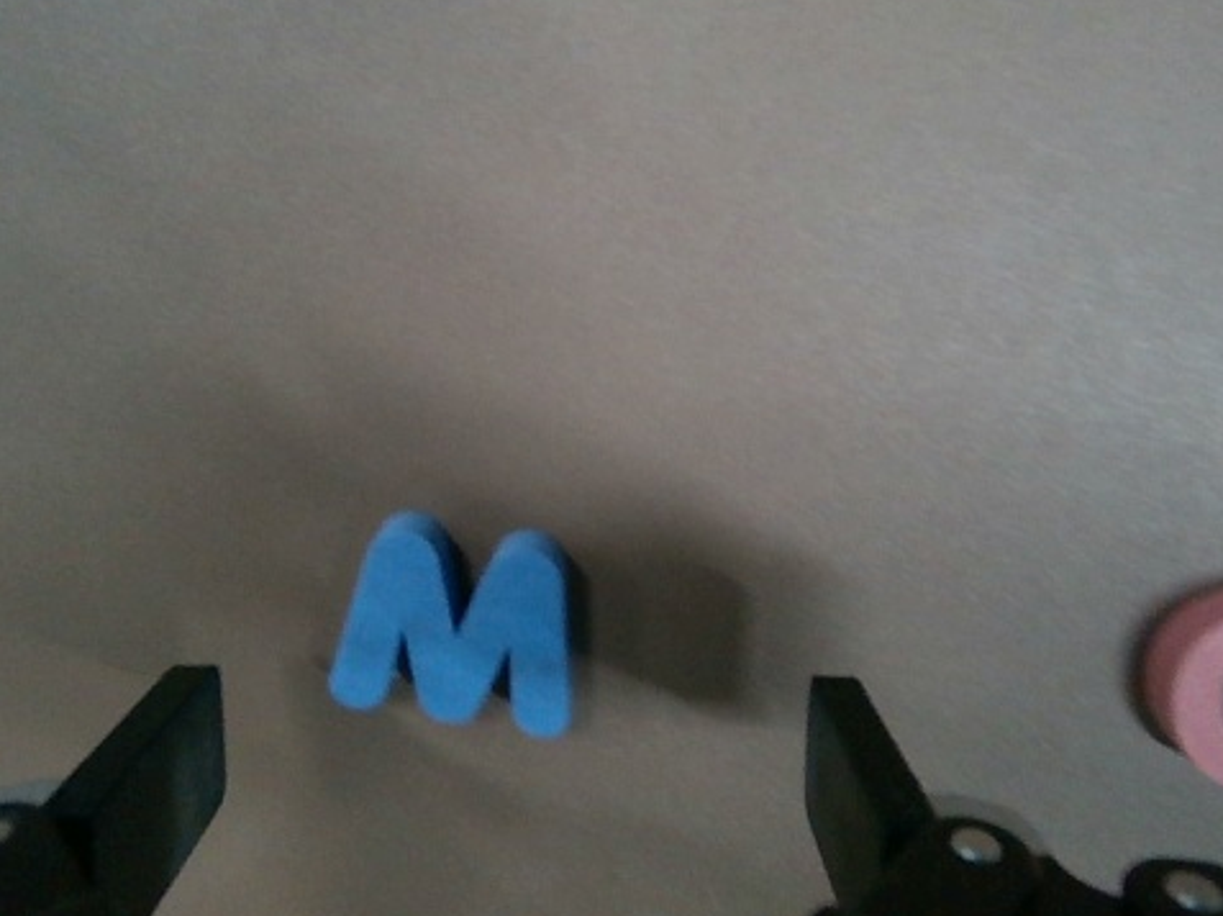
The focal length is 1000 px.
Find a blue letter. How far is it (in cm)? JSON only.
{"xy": [408, 591], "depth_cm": 15.5}
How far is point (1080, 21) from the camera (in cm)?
14.3
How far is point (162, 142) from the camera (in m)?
0.15
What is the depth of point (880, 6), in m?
0.14
